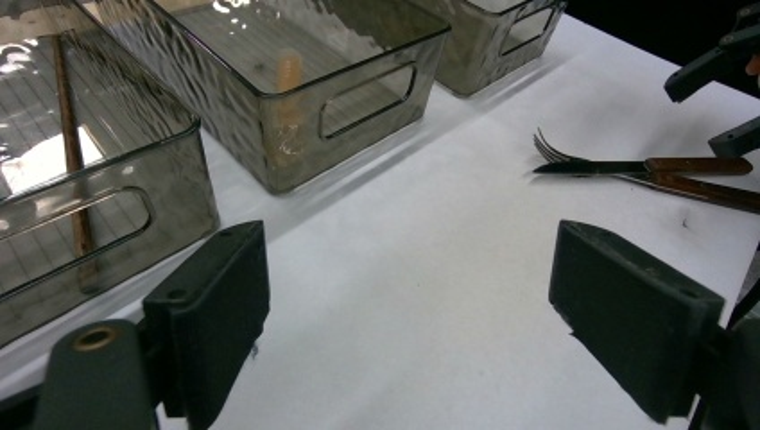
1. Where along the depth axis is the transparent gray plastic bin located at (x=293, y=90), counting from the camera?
19.5 cm
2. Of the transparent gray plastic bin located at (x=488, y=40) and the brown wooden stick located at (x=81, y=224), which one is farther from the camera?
the transparent gray plastic bin
